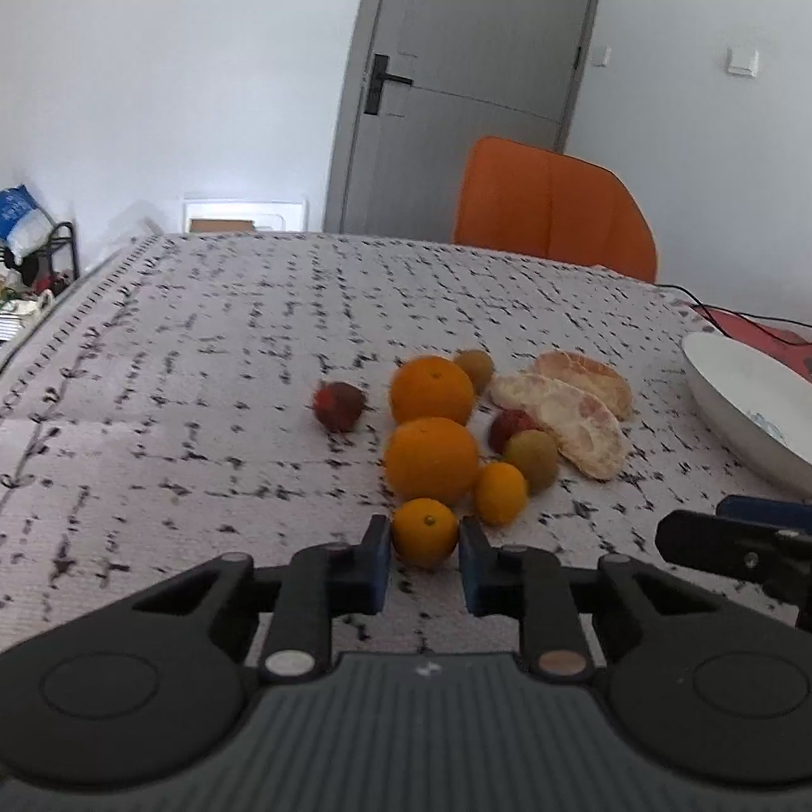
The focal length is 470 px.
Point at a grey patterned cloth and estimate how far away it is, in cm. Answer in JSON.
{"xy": [148, 435], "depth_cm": 18.7}
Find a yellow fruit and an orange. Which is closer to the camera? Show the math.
Yellow fruit: pixel (426, 528), depth ≈ 14.1 cm
Orange: pixel (430, 385), depth ≈ 21.2 cm
Compare the depths: 14.1 < 21.2
Closer: yellow fruit
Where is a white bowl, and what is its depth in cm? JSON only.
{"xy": [776, 421], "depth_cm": 32.5}
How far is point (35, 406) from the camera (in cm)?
18.1
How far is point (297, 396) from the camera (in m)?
0.23
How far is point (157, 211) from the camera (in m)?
1.37
